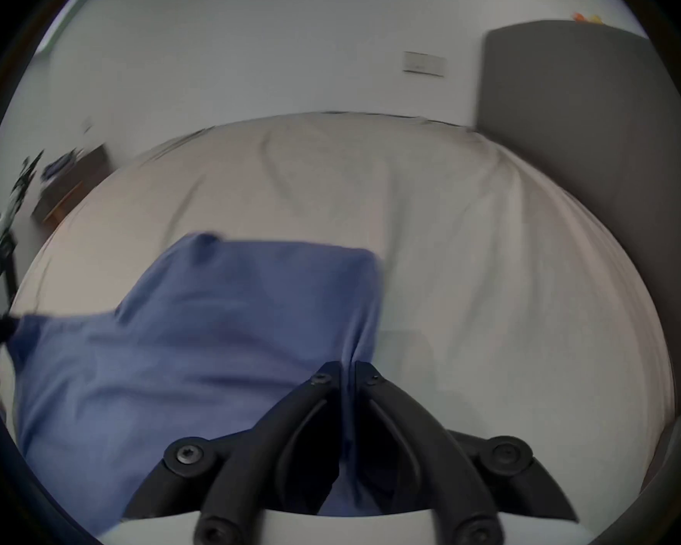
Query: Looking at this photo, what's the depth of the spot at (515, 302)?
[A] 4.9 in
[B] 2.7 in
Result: A
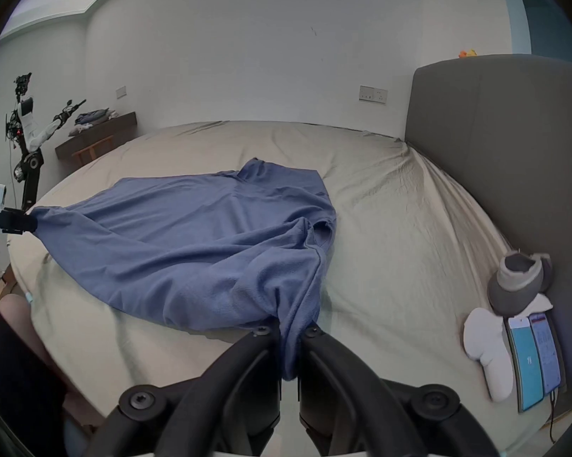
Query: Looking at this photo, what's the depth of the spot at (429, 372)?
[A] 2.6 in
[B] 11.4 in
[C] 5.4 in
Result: C
